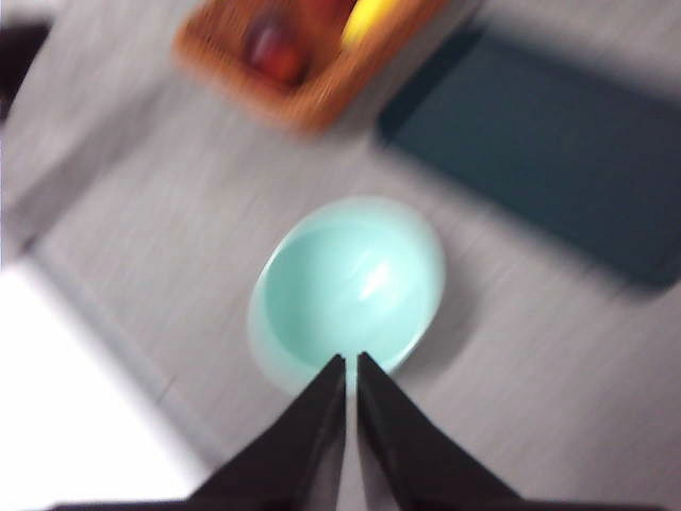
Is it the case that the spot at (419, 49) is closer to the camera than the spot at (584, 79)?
nope
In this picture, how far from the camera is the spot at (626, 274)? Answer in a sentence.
The camera is separated from the spot at (626, 274) by 32.1 centimetres.
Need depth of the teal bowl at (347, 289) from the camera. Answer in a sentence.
The z-distance from the camera to the teal bowl at (347, 289) is 36.1 centimetres.
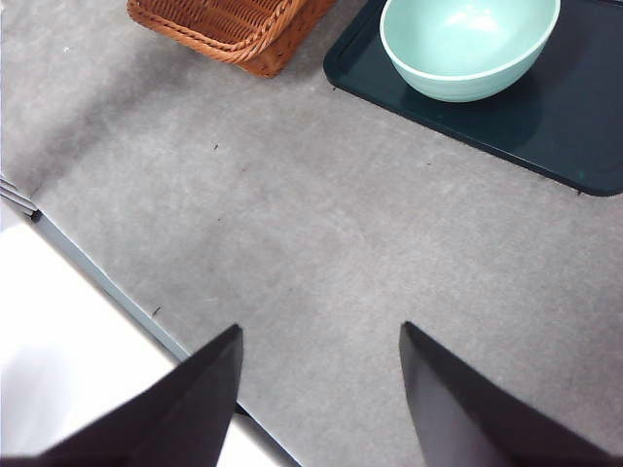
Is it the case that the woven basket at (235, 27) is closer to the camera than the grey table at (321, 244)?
nope
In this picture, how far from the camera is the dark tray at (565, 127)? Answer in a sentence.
The camera is separated from the dark tray at (565, 127) by 31.3 centimetres.
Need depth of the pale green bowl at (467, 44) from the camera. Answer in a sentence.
The z-distance from the camera to the pale green bowl at (467, 44) is 36.3 centimetres.
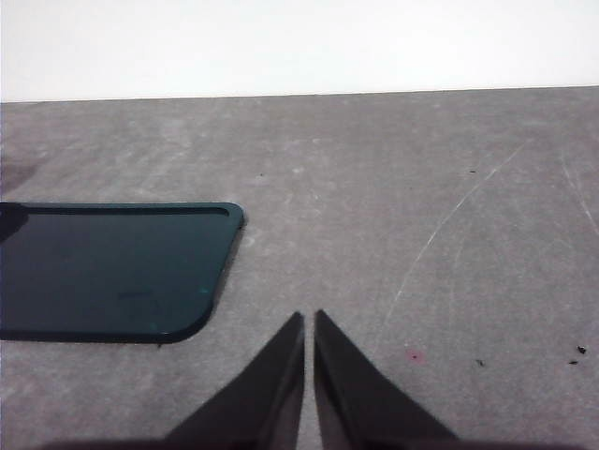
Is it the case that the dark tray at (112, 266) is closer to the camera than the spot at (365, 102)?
yep
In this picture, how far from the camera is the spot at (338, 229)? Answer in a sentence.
The camera is separated from the spot at (338, 229) by 36.5 centimetres.
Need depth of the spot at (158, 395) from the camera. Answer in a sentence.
The z-distance from the camera to the spot at (158, 395) is 23.7 centimetres.
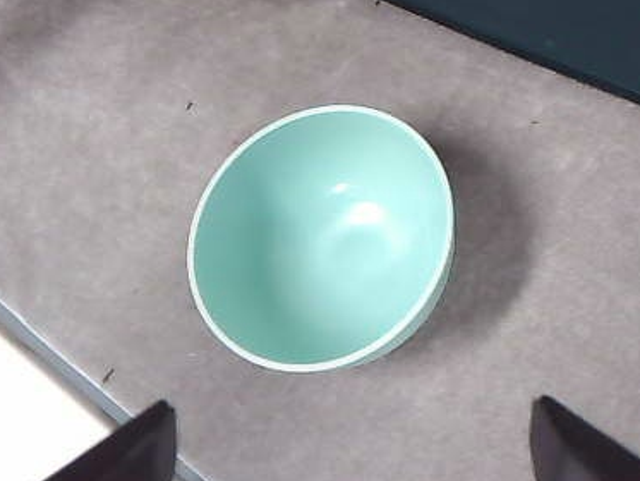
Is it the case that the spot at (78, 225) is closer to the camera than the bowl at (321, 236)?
nope
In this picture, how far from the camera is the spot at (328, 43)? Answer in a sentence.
The camera is separated from the spot at (328, 43) by 42.9 centimetres.
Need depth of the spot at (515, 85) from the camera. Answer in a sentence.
The z-distance from the camera to the spot at (515, 85) is 37.7 centimetres.
